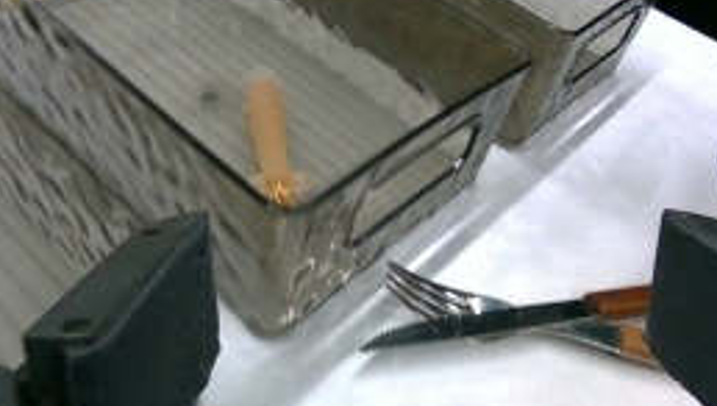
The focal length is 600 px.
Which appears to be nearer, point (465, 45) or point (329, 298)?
point (329, 298)

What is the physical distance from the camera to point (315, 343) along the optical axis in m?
0.235

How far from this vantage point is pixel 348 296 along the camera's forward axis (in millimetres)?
253

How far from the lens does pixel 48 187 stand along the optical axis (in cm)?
21.0

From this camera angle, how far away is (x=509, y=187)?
12.49 inches

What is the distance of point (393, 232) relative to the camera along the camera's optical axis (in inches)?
10.15

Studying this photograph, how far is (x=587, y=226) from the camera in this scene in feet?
1.010

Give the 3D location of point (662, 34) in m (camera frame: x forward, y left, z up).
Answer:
(0.472, -0.245, 0.136)

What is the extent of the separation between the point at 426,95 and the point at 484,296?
0.369 feet

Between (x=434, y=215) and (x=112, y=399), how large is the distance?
0.777 feet

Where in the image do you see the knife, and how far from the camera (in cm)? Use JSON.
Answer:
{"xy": [465, 326], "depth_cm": 24.4}

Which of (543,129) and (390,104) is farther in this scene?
(543,129)

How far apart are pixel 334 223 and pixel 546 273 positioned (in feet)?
0.415

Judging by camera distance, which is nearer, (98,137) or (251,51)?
(98,137)

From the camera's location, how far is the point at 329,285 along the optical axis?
236 mm

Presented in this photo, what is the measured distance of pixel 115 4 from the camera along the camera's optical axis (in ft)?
1.203

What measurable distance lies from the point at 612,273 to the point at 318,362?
0.503 feet

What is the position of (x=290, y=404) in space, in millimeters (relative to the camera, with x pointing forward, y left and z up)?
(217, 24, -72)
